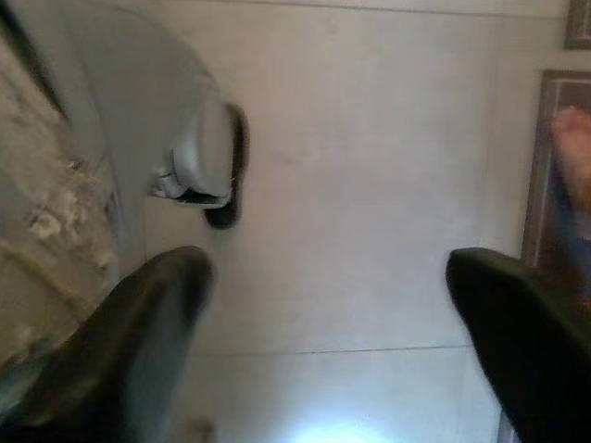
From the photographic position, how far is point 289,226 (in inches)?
24.64

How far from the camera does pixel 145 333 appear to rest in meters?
0.065

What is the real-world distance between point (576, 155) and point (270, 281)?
56.1 centimetres

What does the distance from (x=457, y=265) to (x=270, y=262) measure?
21.91 inches

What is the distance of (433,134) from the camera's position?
24.35 inches

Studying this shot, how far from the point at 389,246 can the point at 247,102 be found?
13.23 inches

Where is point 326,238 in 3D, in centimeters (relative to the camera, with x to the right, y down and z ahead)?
(5.2, 2.9, 63.6)

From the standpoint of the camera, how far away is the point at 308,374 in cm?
71.0

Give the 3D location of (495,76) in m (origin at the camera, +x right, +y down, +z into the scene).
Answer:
(0.328, -0.239, 0.609)

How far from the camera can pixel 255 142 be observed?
58.3 cm

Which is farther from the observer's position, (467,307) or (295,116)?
(295,116)

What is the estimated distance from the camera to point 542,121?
0.632m

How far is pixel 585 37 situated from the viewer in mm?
608

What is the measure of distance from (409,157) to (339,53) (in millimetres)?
202

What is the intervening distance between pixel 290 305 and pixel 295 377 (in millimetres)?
152

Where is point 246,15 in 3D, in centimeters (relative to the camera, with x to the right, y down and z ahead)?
(-7.1, -29.9, 53.6)

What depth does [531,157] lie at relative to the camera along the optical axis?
64.4cm

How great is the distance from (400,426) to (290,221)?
19.58 inches

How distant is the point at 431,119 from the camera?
613 mm

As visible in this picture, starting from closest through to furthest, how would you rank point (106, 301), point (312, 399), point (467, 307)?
point (106, 301) < point (467, 307) < point (312, 399)

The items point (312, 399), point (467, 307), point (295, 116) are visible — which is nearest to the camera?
point (467, 307)

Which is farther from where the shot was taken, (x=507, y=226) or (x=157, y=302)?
(x=507, y=226)
